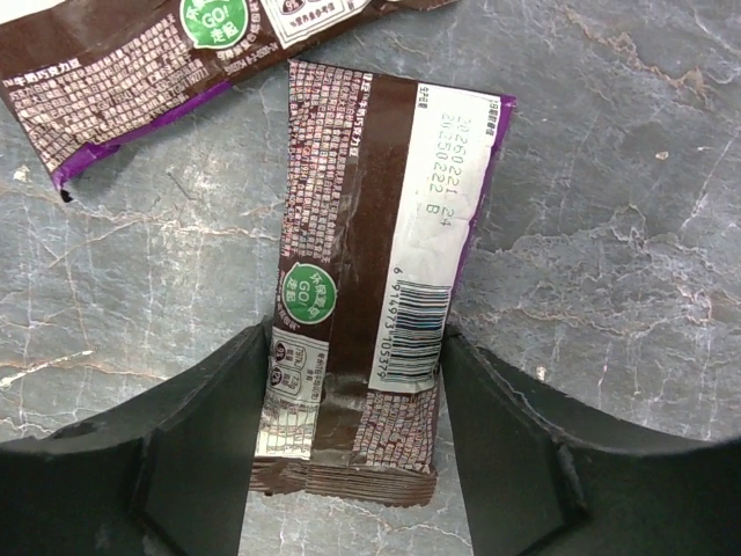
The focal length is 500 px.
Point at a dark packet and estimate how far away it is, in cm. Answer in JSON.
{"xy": [393, 136], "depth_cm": 12.4}
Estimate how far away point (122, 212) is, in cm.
14.8
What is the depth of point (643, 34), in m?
0.142
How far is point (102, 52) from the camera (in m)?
0.125
